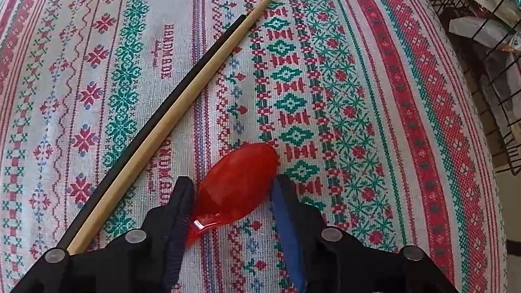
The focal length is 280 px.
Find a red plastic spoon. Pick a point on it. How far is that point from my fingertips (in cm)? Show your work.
Where the fingertips would meet: at (237, 189), depth ≈ 12.9 cm
Red plastic spoon: at (238, 181), depth ≈ 11.1 cm
Forward = object depth - fingertip depth = 11.1 - 12.9 = -1.8 cm
Right of the fingertips ≈ 0.1 cm
Down from the fingertips ≈ -0.9 cm
Distance = √(forward² + right² + down²) = √((-1.8)² + 0.1² + (-0.9)²) = 2.0 cm
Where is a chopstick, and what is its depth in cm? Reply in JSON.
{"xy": [146, 142], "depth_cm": 13.1}
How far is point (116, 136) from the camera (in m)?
0.14
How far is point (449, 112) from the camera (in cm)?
12.9
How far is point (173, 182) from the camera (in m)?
0.13
